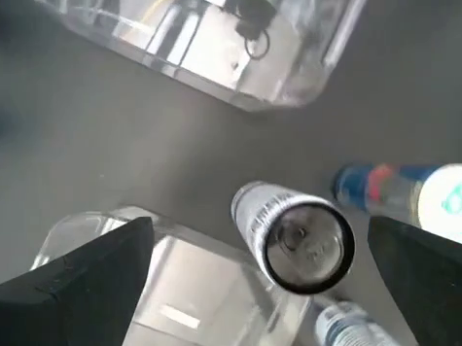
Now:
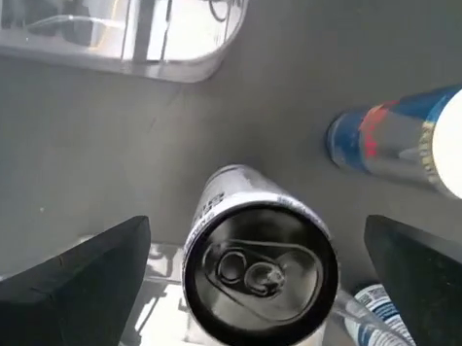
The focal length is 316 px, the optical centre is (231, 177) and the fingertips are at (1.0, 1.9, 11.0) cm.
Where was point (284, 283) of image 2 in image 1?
[321, 254]
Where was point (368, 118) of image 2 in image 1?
[375, 173]
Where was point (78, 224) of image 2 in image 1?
[119, 196]
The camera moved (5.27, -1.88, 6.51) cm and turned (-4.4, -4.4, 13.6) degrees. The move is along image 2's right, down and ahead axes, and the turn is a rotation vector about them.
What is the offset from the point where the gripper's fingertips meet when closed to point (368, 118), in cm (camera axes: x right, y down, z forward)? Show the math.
Match in image 1: (375, 173)
Lens distortion: small
Without the rotation = (375, 173) rotated by (4.4, 4.4, -13.6) degrees = (398, 110)
Parallax in x = 398 - 368 = 30 px
Pixels from centre = 398 - 231 = 167 px
Depth = (focal length × move right - pixels from centre × move ahead) / parallax = (316 × 5.27 - 167 × 6.51) / 30 = (1665.32 - 1087.17) / 30 = 578.15 / 30 = 19.3 cm
Right of the camera = (x - centre x) × depth / focal length = (368 - 231) × 19.3 / 316 = 8.4 cm
Down from the camera = (y - centre y) × depth / focal length = (118 - 177) × 19.3 / 316 = -3.6 cm
From the fingertips = (right, down, depth) - fingertips = (8.4, -3.6, 19.3) - (1.0, 1.9, 11.0) = (7.4, -5.5, 8.3) cm
Between the fingers? no
